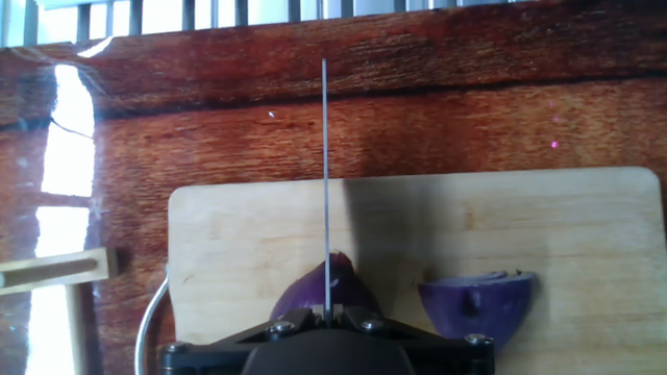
### Say how far point 591,138 is from point 397,195.
A) 27.5 centimetres B) 14.9 centimetres C) 50.7 centimetres D) 8.1 centimetres
B) 14.9 centimetres

### So how far away from us is point 631,95 in this picture?
A) 61.6 centimetres B) 34.5 centimetres
B) 34.5 centimetres

### what's the real distance point 565,101 to point 113,293
A) 52.5 centimetres B) 35.2 centimetres C) 78.4 centimetres
B) 35.2 centimetres

### What is the depth value of point 591,138?
A) 34.2 centimetres B) 17.6 centimetres
A) 34.2 centimetres

### how far away is point 113,293 from the camera in this shot
A) 56.5 centimetres B) 33.2 centimetres
B) 33.2 centimetres

